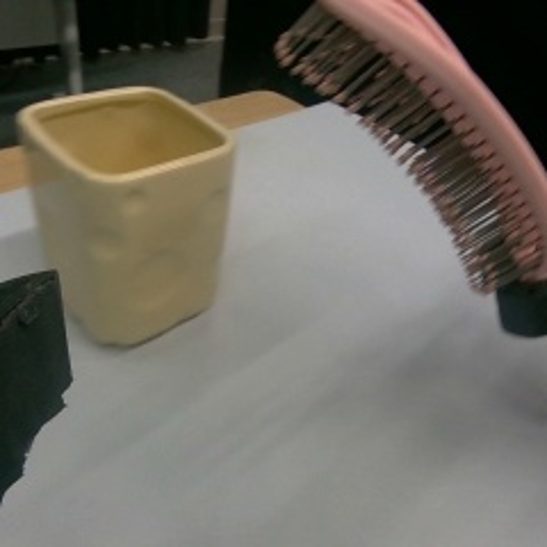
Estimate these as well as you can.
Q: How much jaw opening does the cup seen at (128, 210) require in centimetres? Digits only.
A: 10.1
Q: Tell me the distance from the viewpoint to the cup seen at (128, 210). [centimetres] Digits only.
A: 21.0
